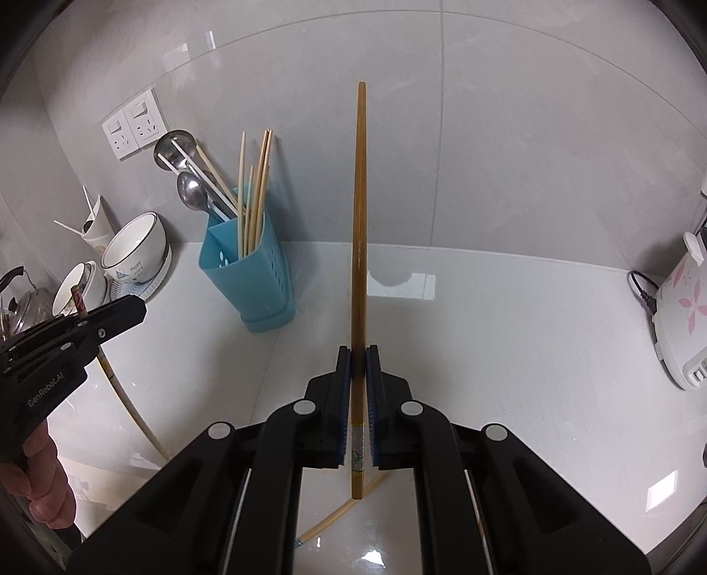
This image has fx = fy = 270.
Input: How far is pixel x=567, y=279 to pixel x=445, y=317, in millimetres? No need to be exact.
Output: ~233 mm.
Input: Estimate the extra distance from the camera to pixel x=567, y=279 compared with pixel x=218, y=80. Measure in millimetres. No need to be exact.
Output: ~121 mm.
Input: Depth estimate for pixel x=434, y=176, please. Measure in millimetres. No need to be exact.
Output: ~306 mm.
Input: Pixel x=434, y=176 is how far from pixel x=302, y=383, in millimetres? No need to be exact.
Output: ~296 mm.
